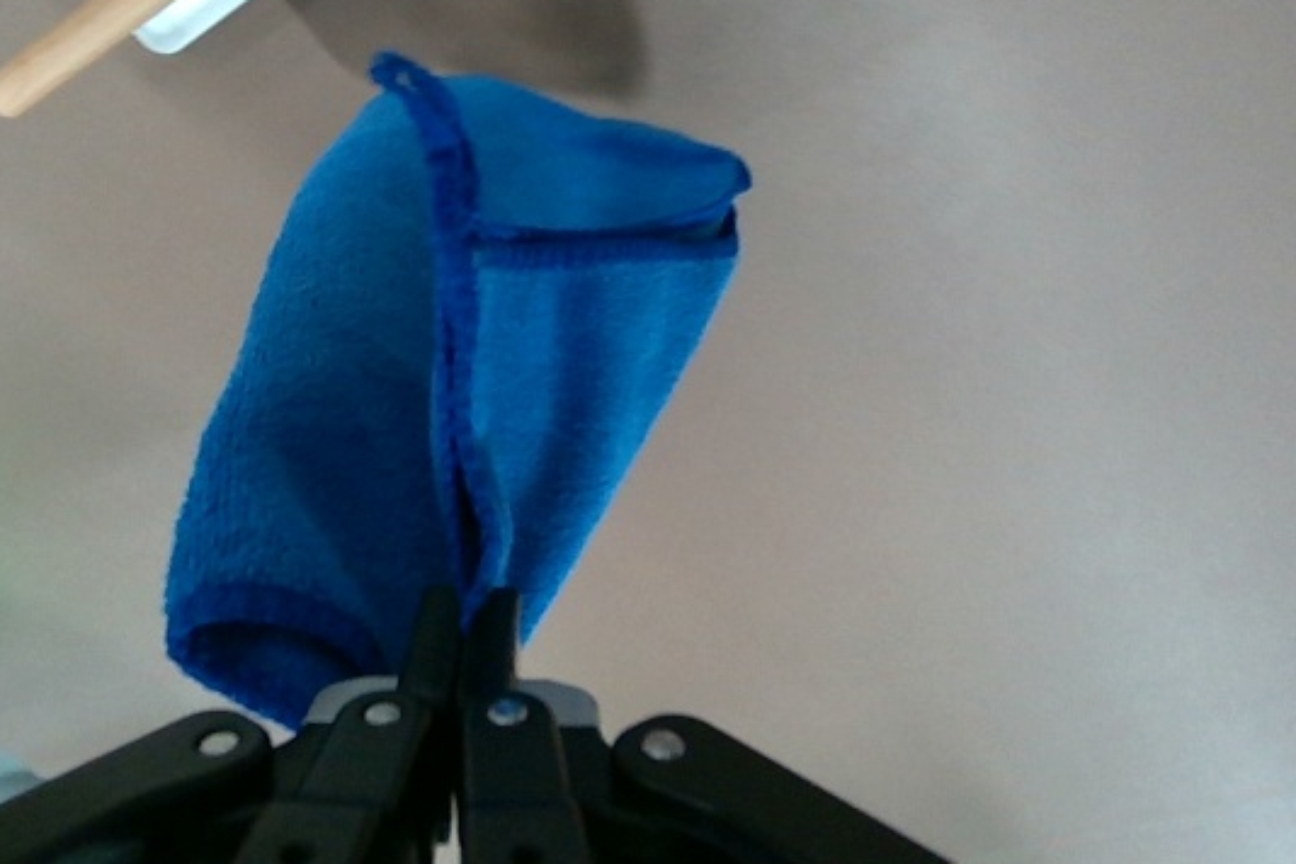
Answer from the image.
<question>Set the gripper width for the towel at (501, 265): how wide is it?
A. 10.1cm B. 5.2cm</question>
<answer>A</answer>
